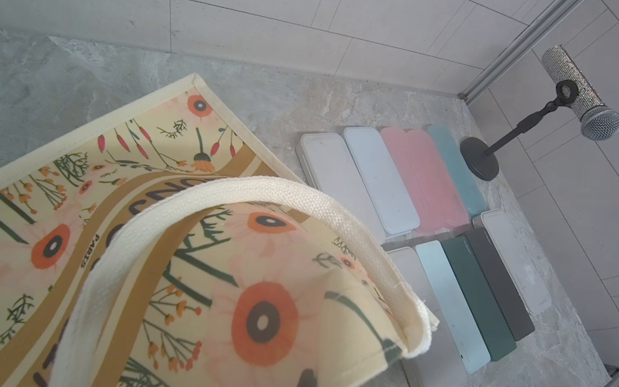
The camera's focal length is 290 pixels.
Measured from the camera, pixel (204,37) is 50 cm away.
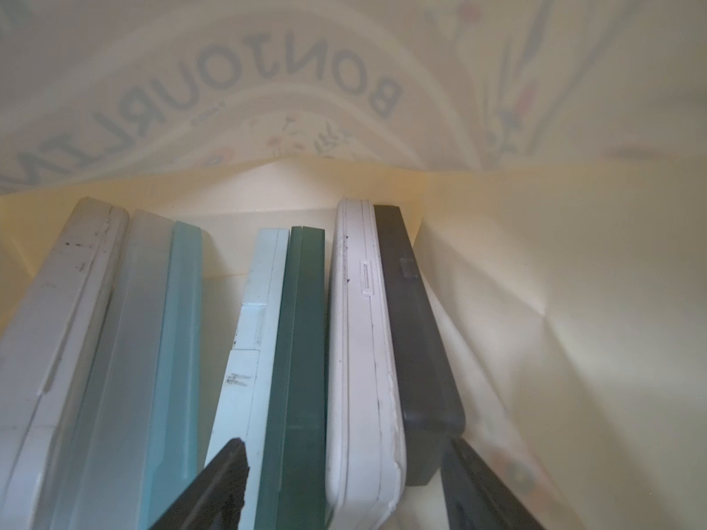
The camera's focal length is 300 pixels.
Measured from the camera, pixel (354,300) is 15 cm away.
